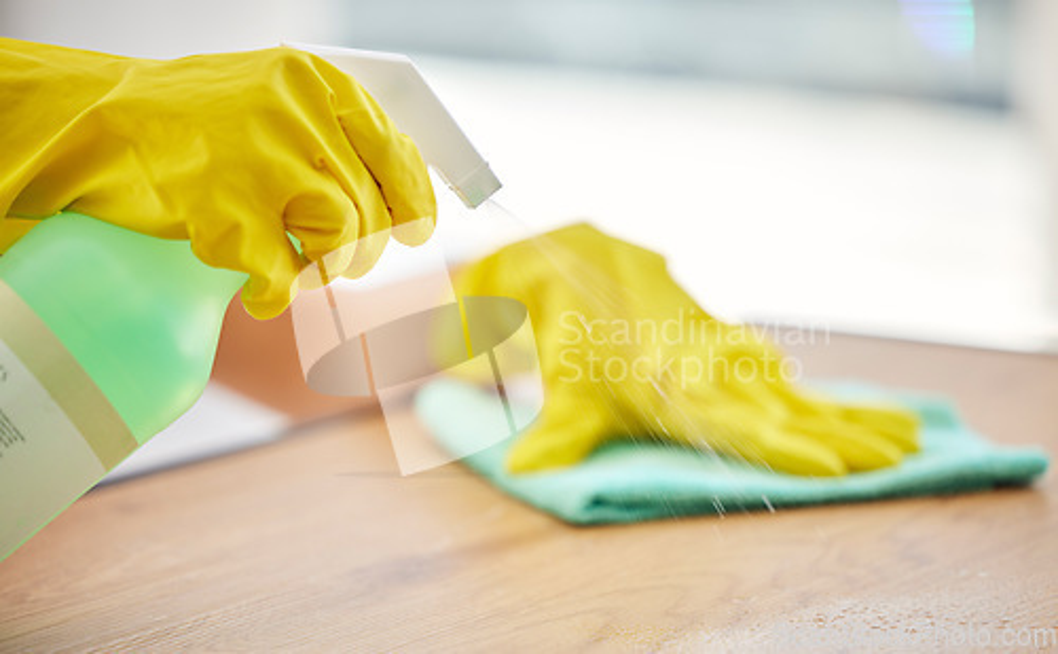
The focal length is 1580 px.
What is the true 3D distance from the yellow rubber glove at (665,369) to the green microfiber cloth at (720,477) in meters? Leave out the unit.
0.059

Of the yellow rubber glove at (665,369) and the spot at pixel (178,324), is the latter farther from the camera?
no

which is deeper the green microfiber cloth at (720,477) or the spray bottle nozzle at (417,117)
green microfiber cloth

Okay, the spot at pixel (320,144) versus the spot at pixel (906,494): which one's closer to the camera?
spot at pixel (320,144)

Along the viewing direction, how far away is the spot at pixel (475,178) in meters? Leave out the unit.
0.508

Can you measure the spot at pixel (178,324) to the spray bottle nozzle at (417,117) in meters? Leave out the unit.
0.101

Distance between the spot at pixel (906,494) and the spot at pixel (475,178) please
In meters, please. Leave out the unit.
0.221

